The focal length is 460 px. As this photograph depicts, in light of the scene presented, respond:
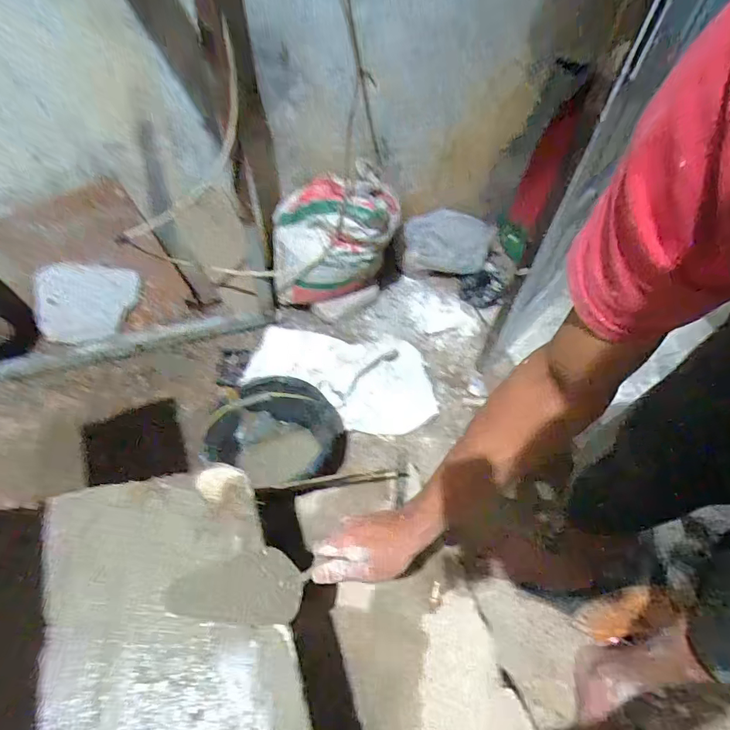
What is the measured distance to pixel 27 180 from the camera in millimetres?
1064

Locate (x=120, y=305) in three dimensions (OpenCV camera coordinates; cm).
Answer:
(-70.4, -17.2, 131.7)

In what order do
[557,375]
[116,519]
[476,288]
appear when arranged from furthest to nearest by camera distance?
[476,288]
[116,519]
[557,375]

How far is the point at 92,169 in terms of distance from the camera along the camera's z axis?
1.091 meters

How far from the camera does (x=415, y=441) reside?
1.218m

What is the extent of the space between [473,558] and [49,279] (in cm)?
129.4

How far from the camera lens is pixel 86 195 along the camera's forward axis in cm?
113.0

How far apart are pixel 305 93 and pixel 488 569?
4.017 feet

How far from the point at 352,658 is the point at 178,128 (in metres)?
1.172

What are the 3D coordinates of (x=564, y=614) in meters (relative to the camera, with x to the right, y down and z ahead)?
(0.431, 0.540, 0.987)

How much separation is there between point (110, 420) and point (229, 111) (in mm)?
833

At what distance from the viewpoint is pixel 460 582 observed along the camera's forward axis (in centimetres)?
79.4

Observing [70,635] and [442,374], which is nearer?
[70,635]

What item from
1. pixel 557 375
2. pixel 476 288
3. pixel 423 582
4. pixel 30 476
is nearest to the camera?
pixel 557 375

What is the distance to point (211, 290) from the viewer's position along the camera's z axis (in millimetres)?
1391

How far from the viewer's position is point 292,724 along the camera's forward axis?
457 mm

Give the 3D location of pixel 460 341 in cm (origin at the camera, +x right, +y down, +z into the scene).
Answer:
(29.3, -7.1, 140.4)

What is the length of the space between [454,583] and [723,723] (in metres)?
0.654

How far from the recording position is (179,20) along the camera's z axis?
0.986 metres

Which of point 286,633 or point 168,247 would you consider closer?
point 286,633

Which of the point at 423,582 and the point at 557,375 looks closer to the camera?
the point at 557,375

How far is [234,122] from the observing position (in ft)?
3.521

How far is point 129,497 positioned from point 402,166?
116.8cm
